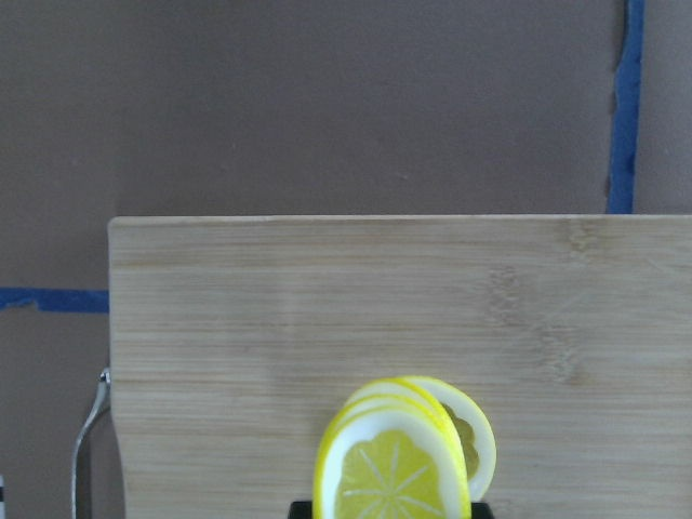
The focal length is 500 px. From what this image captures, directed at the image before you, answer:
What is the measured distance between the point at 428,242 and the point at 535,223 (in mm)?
41

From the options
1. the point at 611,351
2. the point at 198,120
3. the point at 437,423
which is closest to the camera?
the point at 437,423

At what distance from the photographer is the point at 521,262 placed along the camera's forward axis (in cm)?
19.2

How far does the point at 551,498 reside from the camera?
0.20 m

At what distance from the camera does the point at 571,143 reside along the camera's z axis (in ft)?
0.67

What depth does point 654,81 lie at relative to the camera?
0.20 meters

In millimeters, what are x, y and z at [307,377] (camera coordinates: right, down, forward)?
(-16, 48, 200)

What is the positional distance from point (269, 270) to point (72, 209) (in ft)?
0.31

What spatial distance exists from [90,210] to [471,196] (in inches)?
6.48

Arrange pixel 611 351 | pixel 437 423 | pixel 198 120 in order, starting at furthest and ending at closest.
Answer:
pixel 198 120 > pixel 611 351 > pixel 437 423

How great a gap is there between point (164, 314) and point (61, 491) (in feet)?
0.34

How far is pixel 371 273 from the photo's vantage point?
196 millimetres

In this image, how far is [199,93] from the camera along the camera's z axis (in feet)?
0.70

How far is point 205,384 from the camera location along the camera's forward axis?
0.666 ft

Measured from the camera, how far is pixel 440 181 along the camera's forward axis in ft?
0.69

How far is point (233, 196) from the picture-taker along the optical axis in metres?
0.21

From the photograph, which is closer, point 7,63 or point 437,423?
point 437,423

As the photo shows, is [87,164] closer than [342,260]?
No

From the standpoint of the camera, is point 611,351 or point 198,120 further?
point 198,120

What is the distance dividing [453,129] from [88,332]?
7.14 inches

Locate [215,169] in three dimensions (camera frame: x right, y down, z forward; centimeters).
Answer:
(-5.6, -3.8, 21.5)

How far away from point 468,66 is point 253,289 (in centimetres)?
12.7

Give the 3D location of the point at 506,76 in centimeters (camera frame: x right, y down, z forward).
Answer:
(6.5, -7.4, 20.5)
